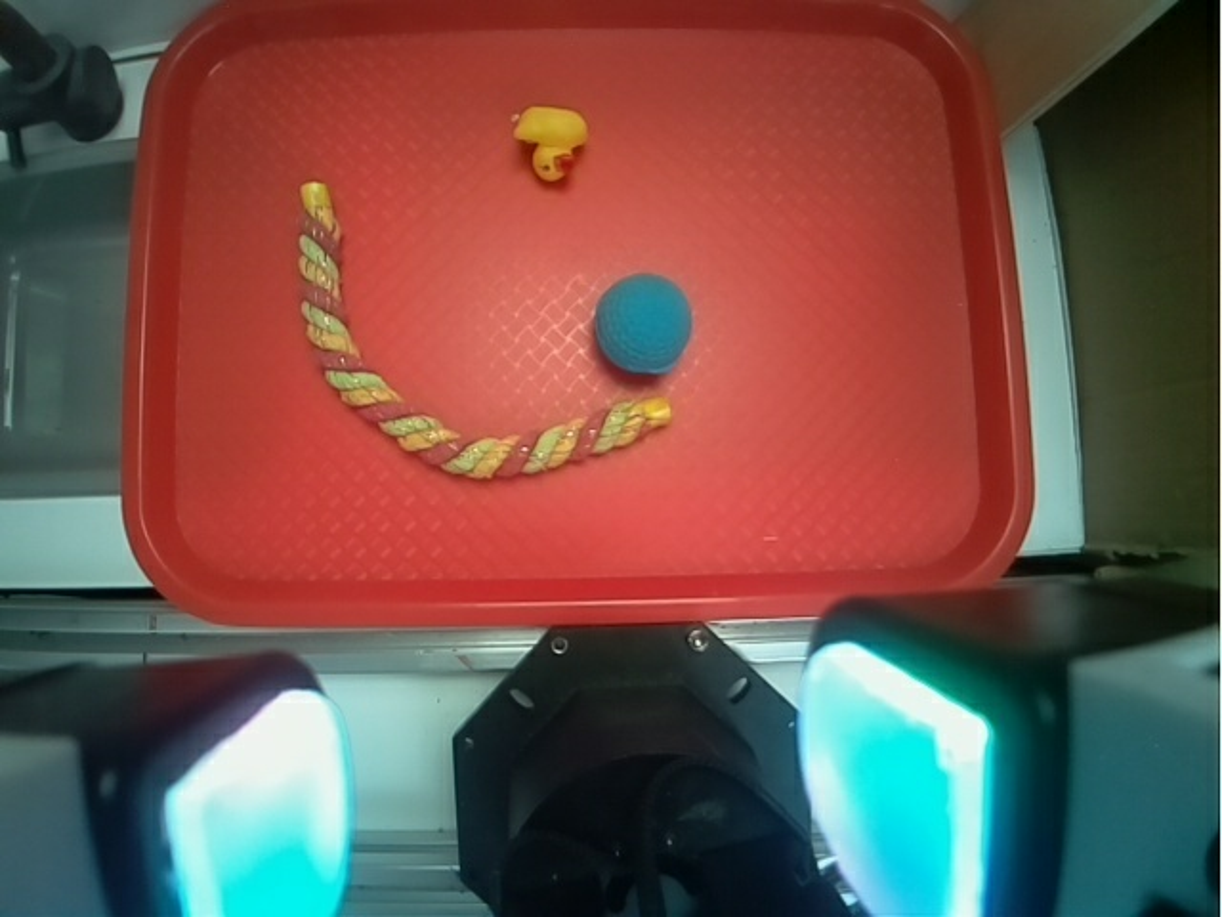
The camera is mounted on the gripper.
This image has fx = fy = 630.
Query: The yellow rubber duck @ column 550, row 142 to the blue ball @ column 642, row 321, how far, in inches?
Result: Best guess: 3.6 inches.
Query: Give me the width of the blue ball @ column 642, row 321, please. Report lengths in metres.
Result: About 0.040 metres.
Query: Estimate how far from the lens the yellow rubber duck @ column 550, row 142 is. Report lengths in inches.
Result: The yellow rubber duck @ column 550, row 142 sits about 10.6 inches away.
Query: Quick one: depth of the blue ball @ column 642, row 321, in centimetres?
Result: Somewhere near 25.5 centimetres.
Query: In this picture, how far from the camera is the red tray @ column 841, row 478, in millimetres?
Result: Roughly 283 millimetres from the viewpoint.
